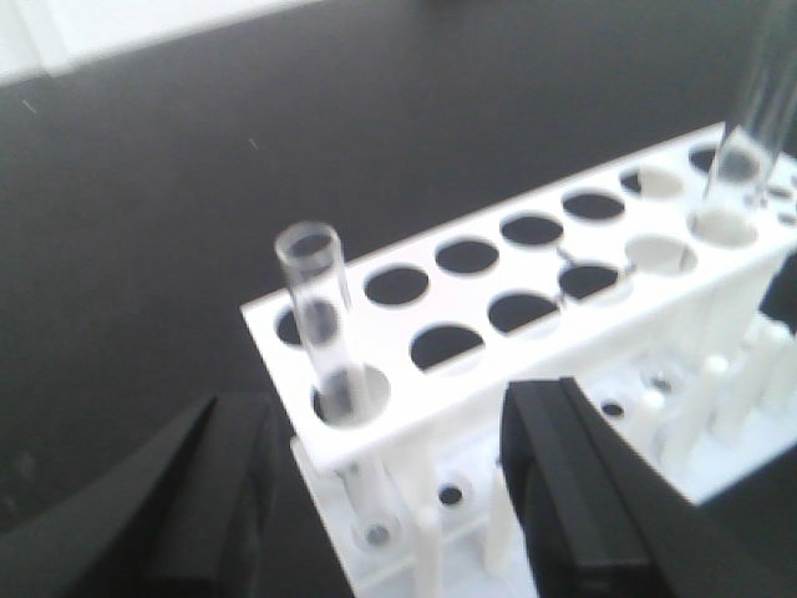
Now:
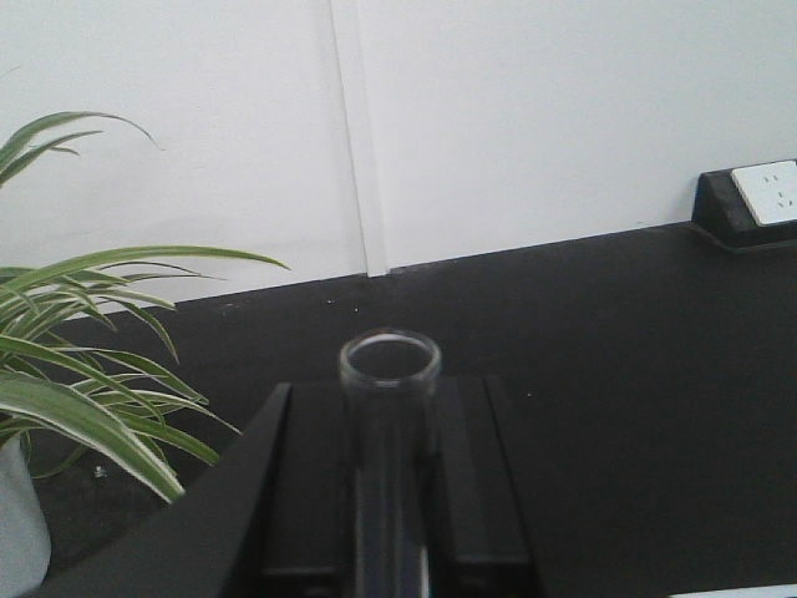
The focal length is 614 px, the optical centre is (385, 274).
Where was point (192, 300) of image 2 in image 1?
out of view
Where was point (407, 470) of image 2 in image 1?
moved
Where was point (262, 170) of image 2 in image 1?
out of view
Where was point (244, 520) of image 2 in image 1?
on the gripper
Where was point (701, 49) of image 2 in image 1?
out of view
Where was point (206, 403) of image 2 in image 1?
out of view
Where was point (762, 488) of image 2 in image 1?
[515, 174]
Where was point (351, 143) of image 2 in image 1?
out of view
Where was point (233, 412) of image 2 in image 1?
out of view
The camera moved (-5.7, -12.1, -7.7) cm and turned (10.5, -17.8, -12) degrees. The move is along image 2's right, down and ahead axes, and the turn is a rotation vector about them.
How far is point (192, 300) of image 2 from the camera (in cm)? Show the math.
In image 1: out of view, so can't triangulate
Depth by eye ≈ 79.7 cm
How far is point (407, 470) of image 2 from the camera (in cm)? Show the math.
In image 1: it moved, so can't triangulate
Depth by eye ≈ 9.5 cm
